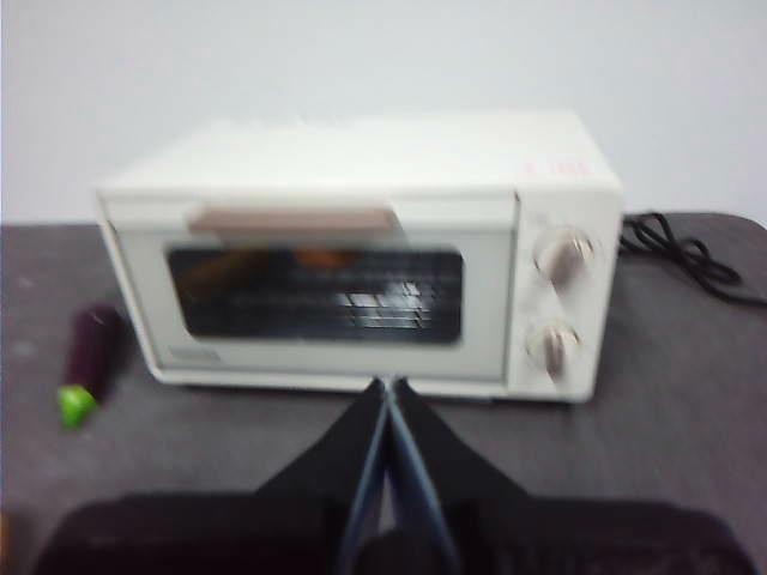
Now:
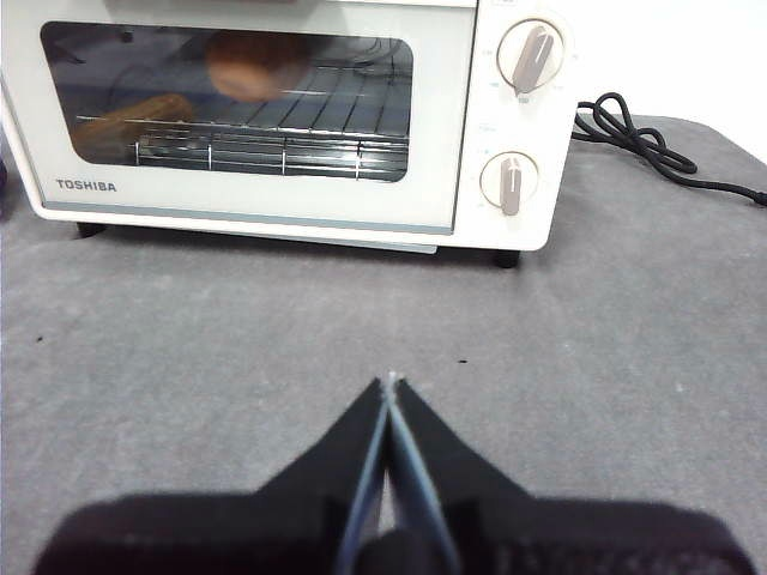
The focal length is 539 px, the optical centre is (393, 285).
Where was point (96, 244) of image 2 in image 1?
[200, 398]
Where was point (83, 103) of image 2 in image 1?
[196, 294]
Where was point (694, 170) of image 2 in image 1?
[738, 281]
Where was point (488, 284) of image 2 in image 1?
[539, 427]
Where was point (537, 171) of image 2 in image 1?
[577, 341]
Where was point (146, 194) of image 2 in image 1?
[242, 358]
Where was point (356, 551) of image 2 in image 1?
on the gripper
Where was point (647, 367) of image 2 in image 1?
hidden
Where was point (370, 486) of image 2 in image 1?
on the gripper
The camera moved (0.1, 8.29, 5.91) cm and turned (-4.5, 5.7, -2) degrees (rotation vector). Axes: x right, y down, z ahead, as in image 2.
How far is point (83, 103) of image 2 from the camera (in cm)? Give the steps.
In image 1: (196, 294)
Lens distortion: small
Without the rotation = (196, 294) rotated by (4.5, -5.7, 2) degrees = (133, 243)
Parallax in y = 243 - 103 = 140 px
Pixels from centre = 243 - 285 = -42 px
Depth = (focal length * move down - pixels from centre * move ahead) / parallax = (539 * 8.29 - (-42) * 5.91) / 140 = (4468.31 - (-248.22)) / 140 = 4716.53 / 140 = 33.7 cm
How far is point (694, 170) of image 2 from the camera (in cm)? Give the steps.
In image 1: (738, 281)
Lens distortion: small
Without the rotation = (738, 281) rotated by (4.5, -5.7, 2) degrees = (668, 250)
Parallax in y = 250 - 170 = 80 px
Pixels from centre = 250 - 285 = -35 px
Depth = (focal length * move down - pixels from centre * move ahead) / parallax = (539 * 8.29 - (-35) * 5.91) / 80 = (4468.31 - (-206.85)) / 80 = 4675.16 / 80 = 58.4 cm
